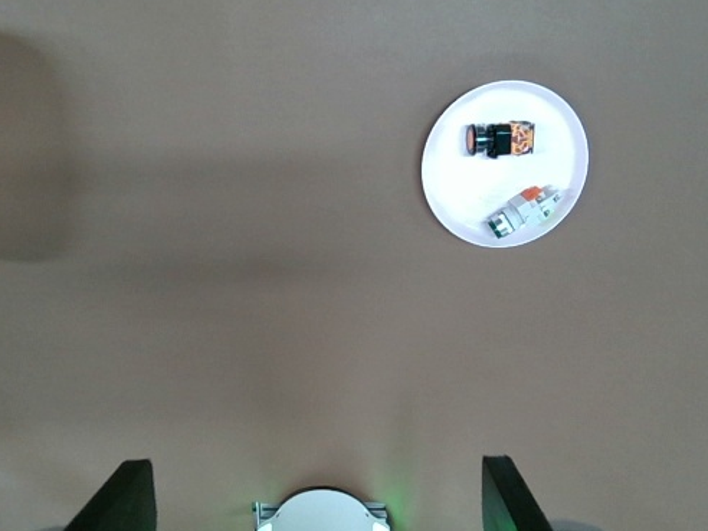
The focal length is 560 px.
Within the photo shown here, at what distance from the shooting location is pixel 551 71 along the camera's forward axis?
23.56 inches

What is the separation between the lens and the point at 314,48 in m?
0.590

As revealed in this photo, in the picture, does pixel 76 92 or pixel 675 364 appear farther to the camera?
pixel 675 364

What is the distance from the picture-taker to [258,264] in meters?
0.667

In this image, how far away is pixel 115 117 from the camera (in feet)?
2.008

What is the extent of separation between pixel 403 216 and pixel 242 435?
36.4 cm

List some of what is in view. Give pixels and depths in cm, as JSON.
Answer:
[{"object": "switch", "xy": [501, 138], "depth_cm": 59.3}]

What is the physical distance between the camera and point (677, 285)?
0.676 m

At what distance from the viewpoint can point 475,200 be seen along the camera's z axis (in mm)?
640

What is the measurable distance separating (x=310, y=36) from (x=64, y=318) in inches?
17.77

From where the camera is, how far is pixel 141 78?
59.9 cm

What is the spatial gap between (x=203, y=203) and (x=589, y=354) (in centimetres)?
51.2

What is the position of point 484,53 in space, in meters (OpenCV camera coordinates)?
(0.139, -0.226, 0.592)

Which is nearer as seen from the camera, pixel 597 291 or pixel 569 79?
pixel 569 79

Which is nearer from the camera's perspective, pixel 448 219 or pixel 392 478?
pixel 448 219

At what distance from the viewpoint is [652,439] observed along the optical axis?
29.41 inches

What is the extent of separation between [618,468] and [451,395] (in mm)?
265

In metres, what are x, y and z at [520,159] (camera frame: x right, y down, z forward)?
(0.186, -0.119, 0.623)
